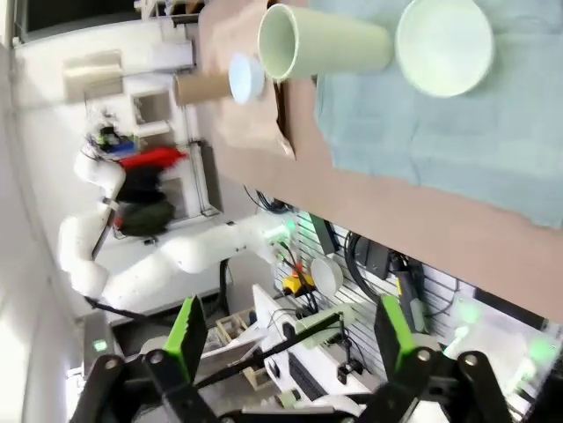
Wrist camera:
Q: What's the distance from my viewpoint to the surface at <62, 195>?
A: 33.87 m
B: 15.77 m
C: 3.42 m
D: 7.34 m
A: C
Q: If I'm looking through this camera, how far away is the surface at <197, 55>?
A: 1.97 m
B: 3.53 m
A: B
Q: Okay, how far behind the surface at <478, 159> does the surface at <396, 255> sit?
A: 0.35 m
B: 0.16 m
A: A
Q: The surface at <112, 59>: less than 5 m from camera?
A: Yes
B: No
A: A
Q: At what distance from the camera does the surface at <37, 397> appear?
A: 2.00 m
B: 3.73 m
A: A
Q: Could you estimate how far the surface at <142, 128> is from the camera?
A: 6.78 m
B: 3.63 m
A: B
